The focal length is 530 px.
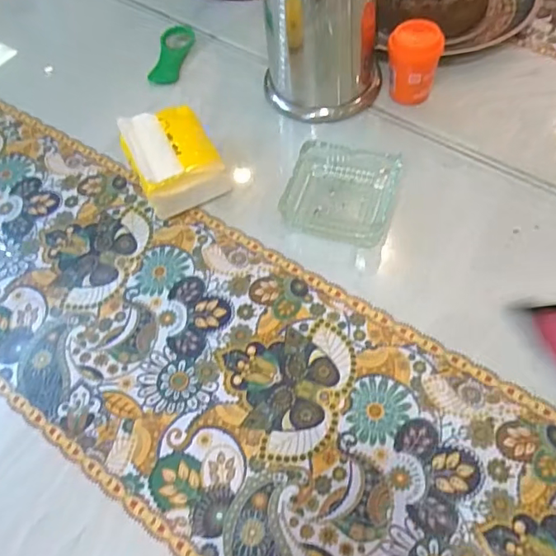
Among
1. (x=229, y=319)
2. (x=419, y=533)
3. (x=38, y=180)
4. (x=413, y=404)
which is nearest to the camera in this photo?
(x=419, y=533)

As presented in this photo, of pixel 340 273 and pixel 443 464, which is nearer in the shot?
pixel 443 464

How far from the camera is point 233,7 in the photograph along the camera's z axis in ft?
2.53

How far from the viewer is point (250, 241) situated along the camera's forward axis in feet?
1.80

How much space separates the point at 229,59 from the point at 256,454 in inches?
20.60

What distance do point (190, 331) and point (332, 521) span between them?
0.678 feet

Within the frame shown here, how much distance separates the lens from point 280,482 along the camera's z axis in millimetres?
422

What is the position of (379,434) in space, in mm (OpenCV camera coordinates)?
(83, 128, 435)

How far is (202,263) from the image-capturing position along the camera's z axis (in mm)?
539

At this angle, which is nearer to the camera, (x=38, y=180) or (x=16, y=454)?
(x=16, y=454)

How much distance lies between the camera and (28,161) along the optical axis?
0.64 m

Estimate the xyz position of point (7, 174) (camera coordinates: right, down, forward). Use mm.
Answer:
(-319, -122, 625)

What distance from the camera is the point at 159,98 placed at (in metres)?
0.68

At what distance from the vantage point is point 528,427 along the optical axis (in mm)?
425

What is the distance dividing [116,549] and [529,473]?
12.67 inches

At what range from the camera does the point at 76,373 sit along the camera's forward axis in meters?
0.48

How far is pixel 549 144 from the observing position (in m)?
0.58

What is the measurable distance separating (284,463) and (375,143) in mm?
368

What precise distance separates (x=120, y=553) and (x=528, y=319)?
15.34 inches

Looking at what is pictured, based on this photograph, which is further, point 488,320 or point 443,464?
point 488,320

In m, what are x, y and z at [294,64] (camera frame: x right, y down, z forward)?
(0.019, -0.244, 0.607)

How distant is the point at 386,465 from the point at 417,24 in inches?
18.07

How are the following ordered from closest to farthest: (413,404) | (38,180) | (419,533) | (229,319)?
(419,533) → (413,404) → (229,319) → (38,180)
